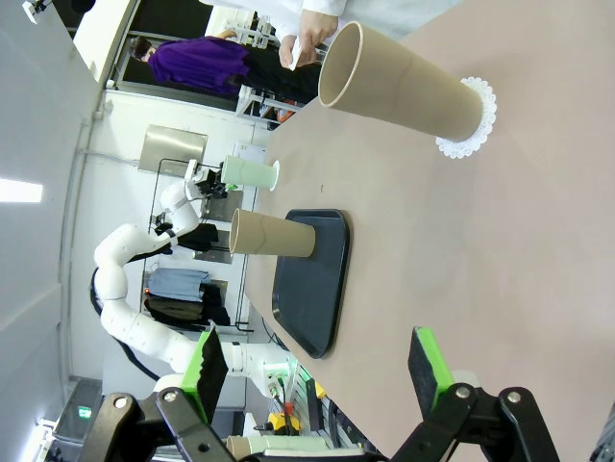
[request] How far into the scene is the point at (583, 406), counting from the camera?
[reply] Approximately 18.1 centimetres.
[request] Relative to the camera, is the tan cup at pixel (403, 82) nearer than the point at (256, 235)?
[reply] Yep.
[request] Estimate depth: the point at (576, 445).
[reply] Approximately 17.6 centimetres.
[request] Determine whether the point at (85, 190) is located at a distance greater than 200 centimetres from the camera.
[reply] Yep.
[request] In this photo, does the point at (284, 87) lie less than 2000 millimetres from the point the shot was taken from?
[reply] Nope.
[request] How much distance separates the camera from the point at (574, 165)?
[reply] Approximately 22.1 centimetres.
